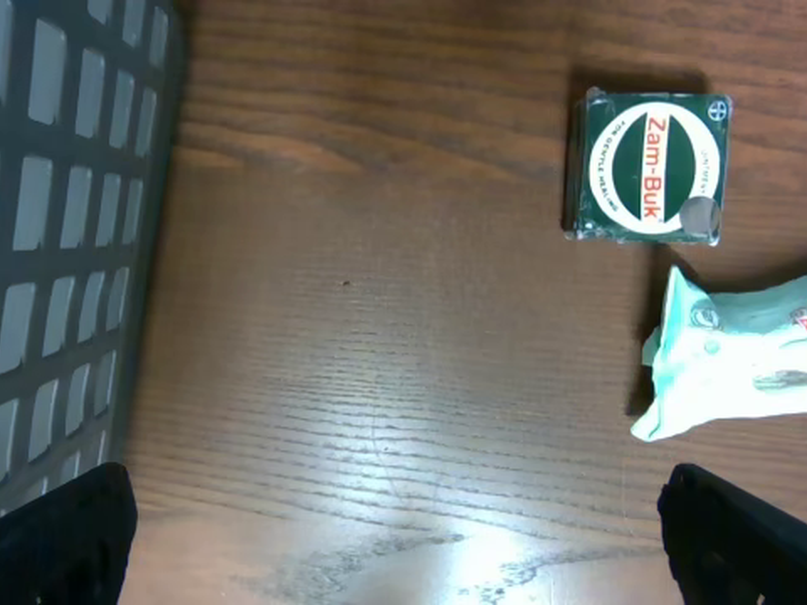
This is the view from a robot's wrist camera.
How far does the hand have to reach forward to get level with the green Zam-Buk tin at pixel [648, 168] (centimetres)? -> roughly 16.3 cm
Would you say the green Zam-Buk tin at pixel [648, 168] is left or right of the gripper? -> right
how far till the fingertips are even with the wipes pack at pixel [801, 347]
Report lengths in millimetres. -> roughly 123 mm
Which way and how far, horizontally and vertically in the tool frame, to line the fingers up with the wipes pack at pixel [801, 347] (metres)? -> 0.170 m to the right, 0.043 m down
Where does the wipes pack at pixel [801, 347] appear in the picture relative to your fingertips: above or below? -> above
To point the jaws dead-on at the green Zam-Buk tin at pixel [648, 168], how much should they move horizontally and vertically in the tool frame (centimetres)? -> 11.0 cm to the right, 2.2 cm up
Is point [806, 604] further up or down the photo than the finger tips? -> down
